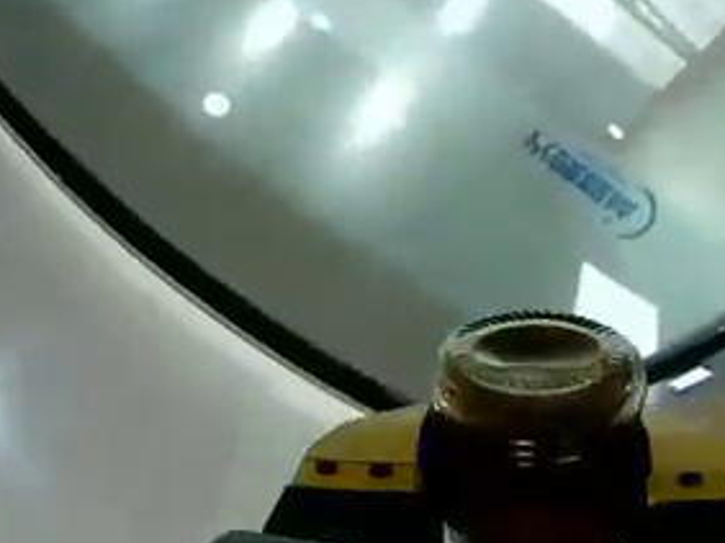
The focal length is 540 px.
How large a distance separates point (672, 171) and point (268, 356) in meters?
1.15

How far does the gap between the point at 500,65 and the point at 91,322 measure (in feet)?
4.08

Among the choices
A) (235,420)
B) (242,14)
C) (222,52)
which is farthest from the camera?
(235,420)

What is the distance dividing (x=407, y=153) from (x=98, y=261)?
1012 millimetres

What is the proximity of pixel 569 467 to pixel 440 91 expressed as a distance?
699mm

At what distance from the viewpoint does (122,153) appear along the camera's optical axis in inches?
48.77

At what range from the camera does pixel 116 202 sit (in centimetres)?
143.3

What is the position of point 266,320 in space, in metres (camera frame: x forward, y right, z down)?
(1.464, -0.265, 0.137)

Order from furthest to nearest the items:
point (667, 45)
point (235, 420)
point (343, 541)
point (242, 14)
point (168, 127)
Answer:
point (235, 420)
point (168, 127)
point (242, 14)
point (667, 45)
point (343, 541)

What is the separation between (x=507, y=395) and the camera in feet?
0.28

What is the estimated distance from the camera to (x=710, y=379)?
85.5cm

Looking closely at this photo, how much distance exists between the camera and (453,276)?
0.99m

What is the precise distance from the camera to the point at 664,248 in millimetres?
745

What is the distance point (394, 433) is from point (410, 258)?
3.004ft

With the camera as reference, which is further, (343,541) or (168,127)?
(168,127)

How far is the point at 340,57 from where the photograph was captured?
2.482 ft

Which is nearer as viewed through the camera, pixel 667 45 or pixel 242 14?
pixel 667 45

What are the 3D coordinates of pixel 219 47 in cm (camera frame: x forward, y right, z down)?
(85.0, -26.1, -35.4)

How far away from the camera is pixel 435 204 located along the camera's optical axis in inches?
34.74

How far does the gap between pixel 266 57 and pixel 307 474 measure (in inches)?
32.69

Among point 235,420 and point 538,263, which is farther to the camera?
point 235,420

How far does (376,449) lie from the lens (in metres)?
0.10

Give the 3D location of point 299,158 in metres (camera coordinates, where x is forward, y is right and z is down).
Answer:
(0.949, -0.115, -0.193)
